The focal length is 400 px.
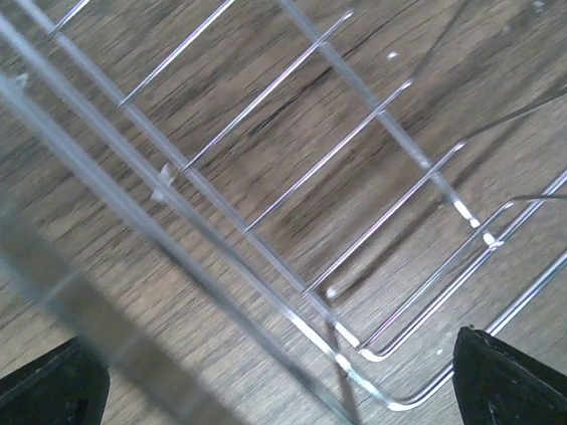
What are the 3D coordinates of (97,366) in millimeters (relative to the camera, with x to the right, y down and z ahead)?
(-43, 35, 89)

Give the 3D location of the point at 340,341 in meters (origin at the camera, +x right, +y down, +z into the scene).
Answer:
(0.025, 0.057, 0.174)

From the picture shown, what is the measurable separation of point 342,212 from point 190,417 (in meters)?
0.110

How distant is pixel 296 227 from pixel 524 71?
12.3 centimetres

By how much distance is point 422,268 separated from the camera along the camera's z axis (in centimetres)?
17.6

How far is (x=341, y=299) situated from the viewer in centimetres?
17.2

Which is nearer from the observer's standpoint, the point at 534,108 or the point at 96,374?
the point at 96,374

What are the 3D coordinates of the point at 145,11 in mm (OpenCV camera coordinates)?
(-55, -80, 154)

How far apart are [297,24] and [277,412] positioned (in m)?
0.166

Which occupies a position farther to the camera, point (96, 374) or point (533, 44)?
point (533, 44)

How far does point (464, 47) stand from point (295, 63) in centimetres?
7.5

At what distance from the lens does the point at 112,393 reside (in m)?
0.163

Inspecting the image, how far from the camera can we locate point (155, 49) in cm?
15.5

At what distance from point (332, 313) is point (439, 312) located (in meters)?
0.050

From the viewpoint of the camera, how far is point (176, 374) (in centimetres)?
16.6

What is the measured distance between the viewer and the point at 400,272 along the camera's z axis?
0.175 metres

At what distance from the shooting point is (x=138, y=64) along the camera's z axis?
155mm

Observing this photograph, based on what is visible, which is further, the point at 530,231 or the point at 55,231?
the point at 530,231

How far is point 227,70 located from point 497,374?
0.138m

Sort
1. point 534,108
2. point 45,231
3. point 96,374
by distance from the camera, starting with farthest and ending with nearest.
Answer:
point 534,108 > point 45,231 > point 96,374

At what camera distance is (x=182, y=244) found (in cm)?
16.2

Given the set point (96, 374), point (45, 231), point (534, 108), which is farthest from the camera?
point (534, 108)

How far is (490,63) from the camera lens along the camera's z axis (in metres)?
0.172
